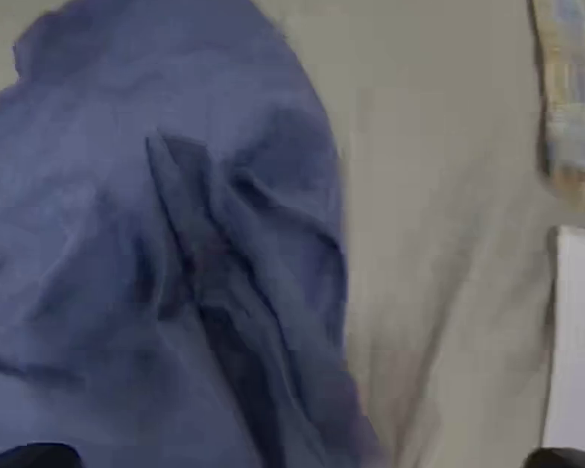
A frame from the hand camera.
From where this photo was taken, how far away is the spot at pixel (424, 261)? 7.0 in or so.
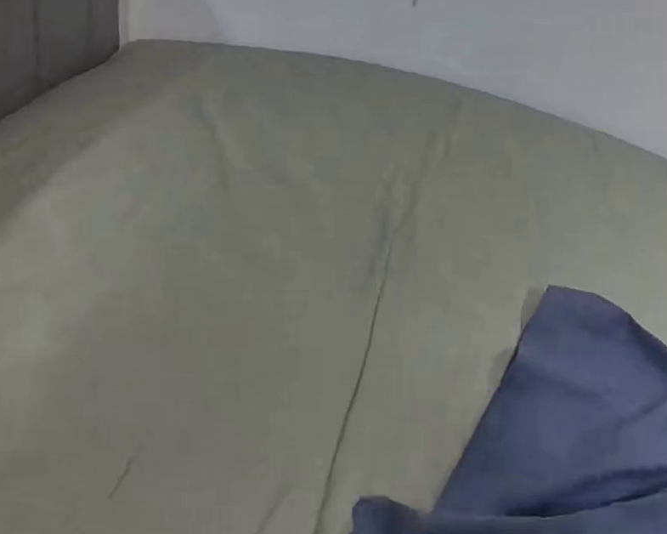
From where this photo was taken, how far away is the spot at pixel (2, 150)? 20.2 in or so.
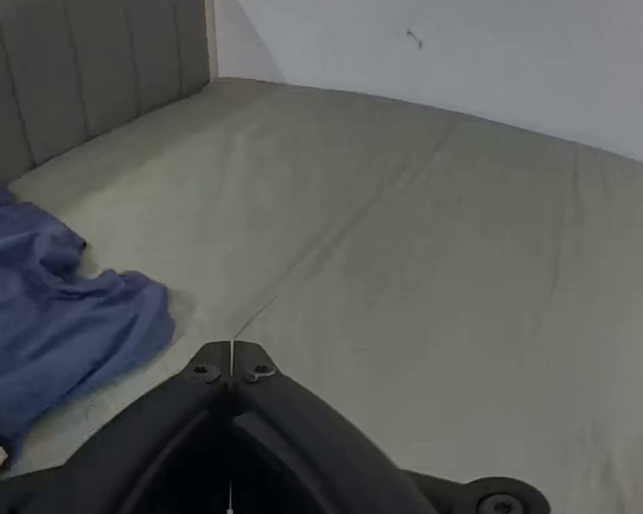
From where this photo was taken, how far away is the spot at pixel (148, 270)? 17.3 in or so.
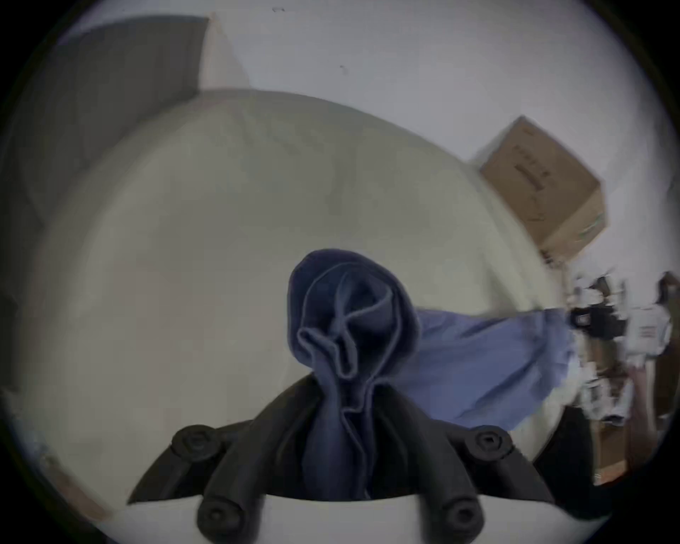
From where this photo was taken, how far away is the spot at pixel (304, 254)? 8.3 in or so.
